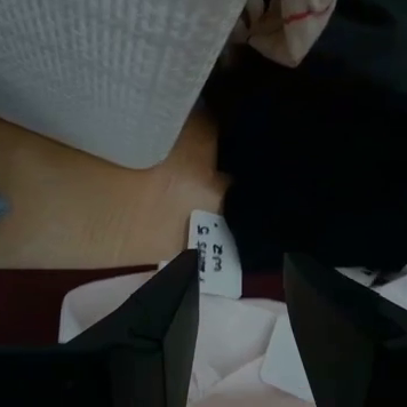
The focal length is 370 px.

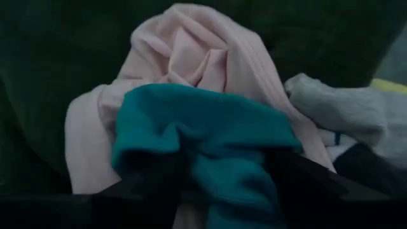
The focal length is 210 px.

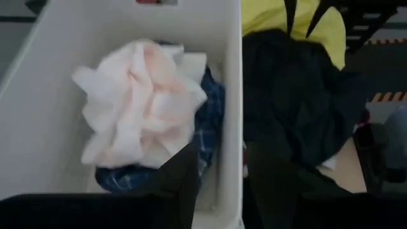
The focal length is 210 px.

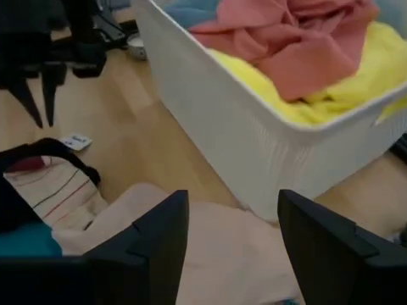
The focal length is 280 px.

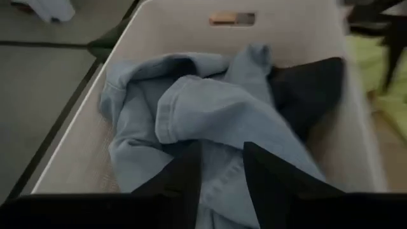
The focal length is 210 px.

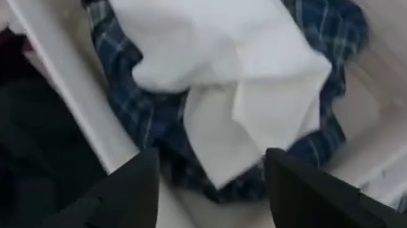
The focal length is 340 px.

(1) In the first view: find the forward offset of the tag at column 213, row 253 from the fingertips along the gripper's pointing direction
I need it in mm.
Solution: About 98 mm.
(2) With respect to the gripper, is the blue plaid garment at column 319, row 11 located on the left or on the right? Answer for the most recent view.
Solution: Right.
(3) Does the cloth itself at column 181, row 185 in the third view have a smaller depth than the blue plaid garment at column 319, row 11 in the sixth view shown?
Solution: Yes.
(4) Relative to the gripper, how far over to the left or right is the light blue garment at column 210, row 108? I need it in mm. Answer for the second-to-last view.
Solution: Left: 6 mm.
